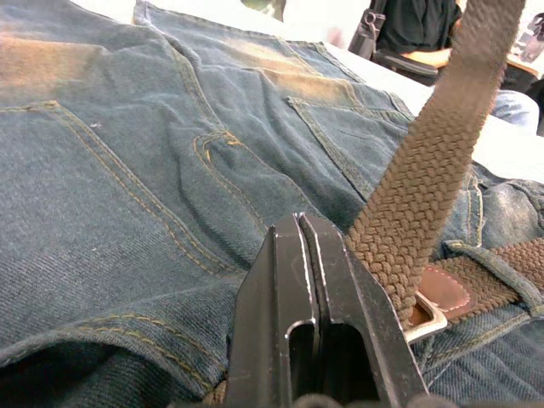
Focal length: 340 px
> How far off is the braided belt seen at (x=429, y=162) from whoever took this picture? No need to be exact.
Close to 12 cm.
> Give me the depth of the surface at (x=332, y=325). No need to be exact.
Around 6 cm.
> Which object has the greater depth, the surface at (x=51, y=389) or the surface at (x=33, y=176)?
Farther: the surface at (x=33, y=176)
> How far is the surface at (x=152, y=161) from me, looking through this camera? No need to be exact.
19 cm.
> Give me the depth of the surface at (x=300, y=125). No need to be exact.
Approximately 28 cm.
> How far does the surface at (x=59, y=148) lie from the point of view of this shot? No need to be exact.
Looks like 18 cm.
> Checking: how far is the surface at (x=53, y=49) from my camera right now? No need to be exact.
Looks like 24 cm.
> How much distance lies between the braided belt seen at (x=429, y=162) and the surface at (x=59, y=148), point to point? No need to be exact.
My estimate is 18 cm.
